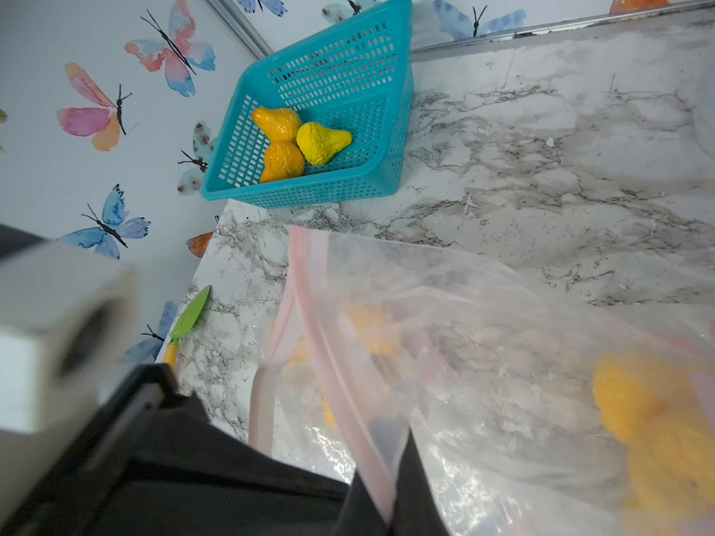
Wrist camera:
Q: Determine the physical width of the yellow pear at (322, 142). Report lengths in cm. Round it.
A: 7 cm wide.
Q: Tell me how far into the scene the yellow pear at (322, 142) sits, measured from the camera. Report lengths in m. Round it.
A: Roughly 0.48 m from the viewpoint.
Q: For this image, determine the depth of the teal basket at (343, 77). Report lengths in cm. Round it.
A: Looks like 51 cm.
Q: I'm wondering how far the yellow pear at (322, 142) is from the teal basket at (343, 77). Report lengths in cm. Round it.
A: About 12 cm, straight-line.
